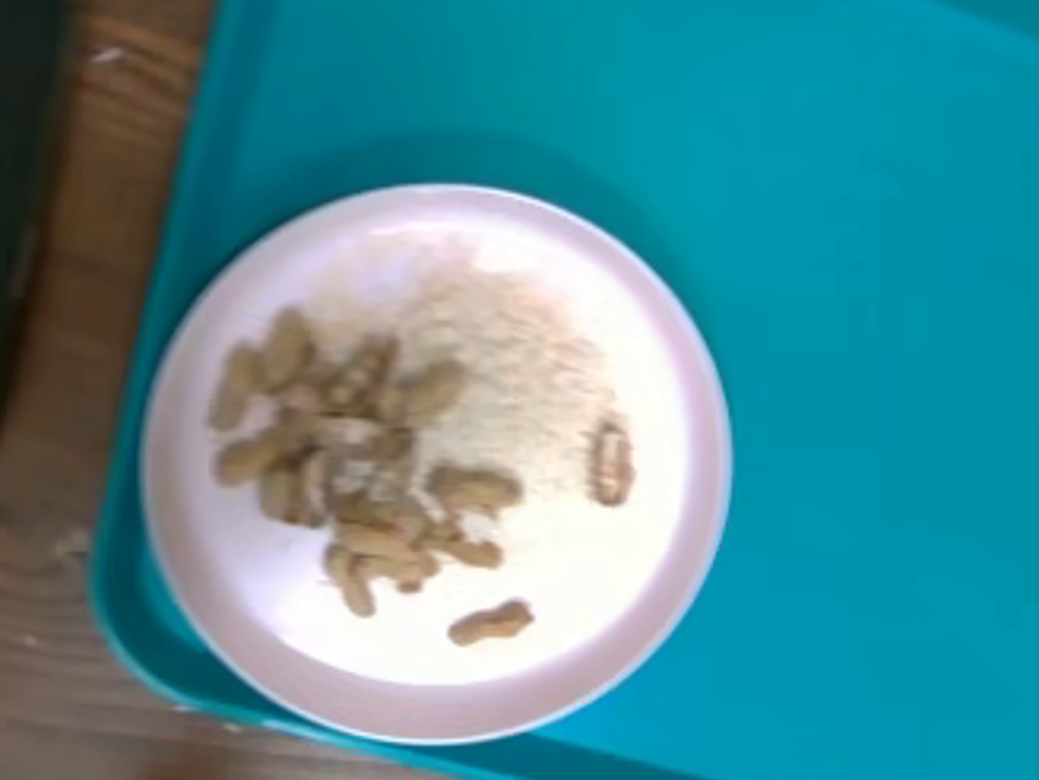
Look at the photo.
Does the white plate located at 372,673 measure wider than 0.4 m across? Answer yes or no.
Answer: no
